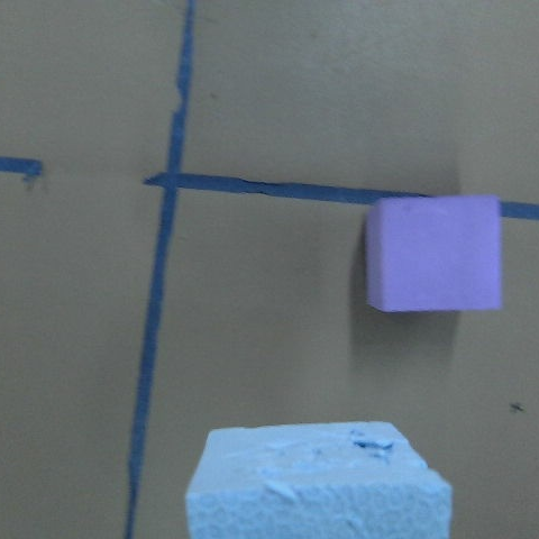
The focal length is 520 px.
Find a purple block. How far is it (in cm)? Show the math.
Position in the image: (432, 247)
Endpoints: (368, 254), (500, 252)
Size in pixels = √((500 − 368)² + (254 − 252)²) = 132 px
Real size ≈ 6.9 cm
Depth = focal length × real size / size in pixels = 520 × 6.9 / 132 = 27.2 cm
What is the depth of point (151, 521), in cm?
34.1
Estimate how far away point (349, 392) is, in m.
0.33
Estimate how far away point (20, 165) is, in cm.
34.7
